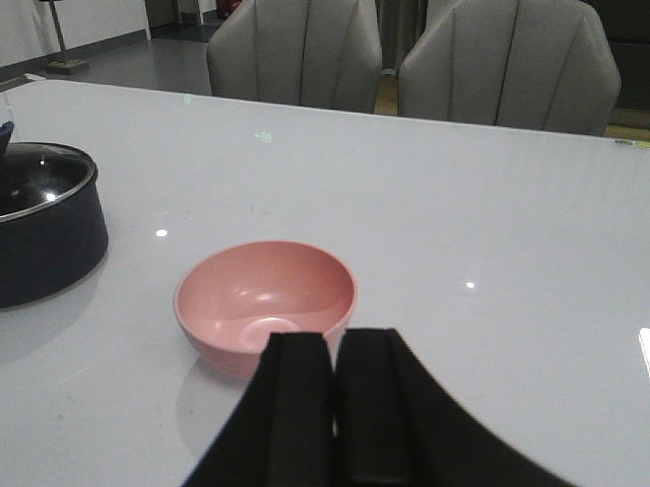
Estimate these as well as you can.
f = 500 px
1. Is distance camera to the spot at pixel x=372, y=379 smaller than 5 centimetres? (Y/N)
N
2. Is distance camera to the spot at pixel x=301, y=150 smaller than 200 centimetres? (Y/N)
Y
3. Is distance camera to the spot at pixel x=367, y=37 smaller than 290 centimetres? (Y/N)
Y
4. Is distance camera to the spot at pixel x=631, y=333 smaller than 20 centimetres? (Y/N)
N
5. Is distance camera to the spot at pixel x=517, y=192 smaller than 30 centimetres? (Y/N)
N
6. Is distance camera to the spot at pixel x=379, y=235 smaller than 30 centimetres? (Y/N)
N
